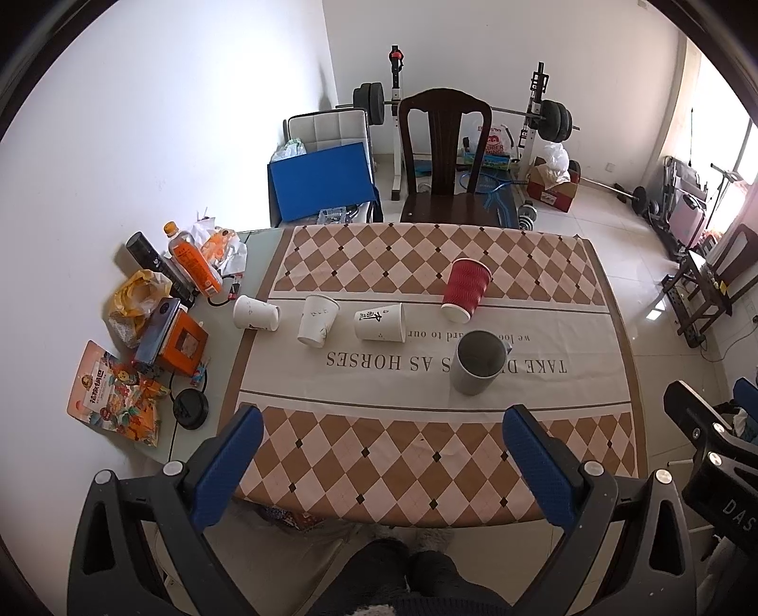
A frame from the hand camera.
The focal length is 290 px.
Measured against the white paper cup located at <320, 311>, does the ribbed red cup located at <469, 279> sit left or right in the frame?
right
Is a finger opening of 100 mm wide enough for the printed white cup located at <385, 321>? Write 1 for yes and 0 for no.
1
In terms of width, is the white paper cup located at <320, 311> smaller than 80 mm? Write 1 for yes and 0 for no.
1
